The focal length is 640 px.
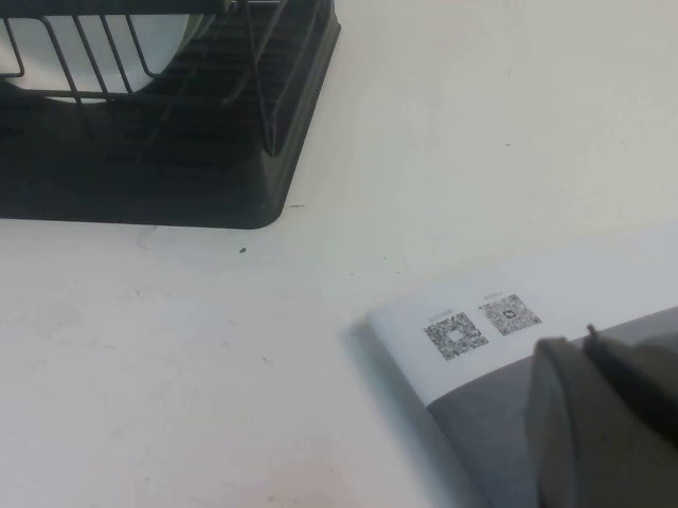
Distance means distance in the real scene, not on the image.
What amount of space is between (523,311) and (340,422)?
0.090 meters

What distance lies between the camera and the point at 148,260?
34.4 centimetres

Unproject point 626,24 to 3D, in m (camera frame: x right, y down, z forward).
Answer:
(0.247, -0.197, 0.537)

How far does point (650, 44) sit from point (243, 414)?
0.442 m

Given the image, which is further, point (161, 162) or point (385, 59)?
point (385, 59)

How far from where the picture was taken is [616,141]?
1.320ft

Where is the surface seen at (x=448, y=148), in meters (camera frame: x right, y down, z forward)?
(0.075, -0.072, 0.410)

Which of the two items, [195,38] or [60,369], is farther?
[195,38]

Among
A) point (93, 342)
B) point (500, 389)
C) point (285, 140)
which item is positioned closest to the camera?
point (500, 389)

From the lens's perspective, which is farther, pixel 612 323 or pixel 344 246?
pixel 344 246

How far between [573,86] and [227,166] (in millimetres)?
269

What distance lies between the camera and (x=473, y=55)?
51.2 centimetres

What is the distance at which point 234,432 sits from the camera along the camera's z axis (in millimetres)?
257

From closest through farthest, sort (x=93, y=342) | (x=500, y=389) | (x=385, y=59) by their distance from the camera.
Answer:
(x=500, y=389), (x=93, y=342), (x=385, y=59)

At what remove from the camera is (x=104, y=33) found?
0.420m

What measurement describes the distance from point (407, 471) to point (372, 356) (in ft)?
0.189

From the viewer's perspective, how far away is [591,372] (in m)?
0.098

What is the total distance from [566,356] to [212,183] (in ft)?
0.877

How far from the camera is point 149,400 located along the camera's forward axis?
27.2 centimetres

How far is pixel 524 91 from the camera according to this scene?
18.14 inches

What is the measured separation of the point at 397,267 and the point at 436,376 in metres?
0.090

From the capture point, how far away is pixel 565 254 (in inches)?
12.07

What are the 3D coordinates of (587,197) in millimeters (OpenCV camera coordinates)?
(143, -36, 359)
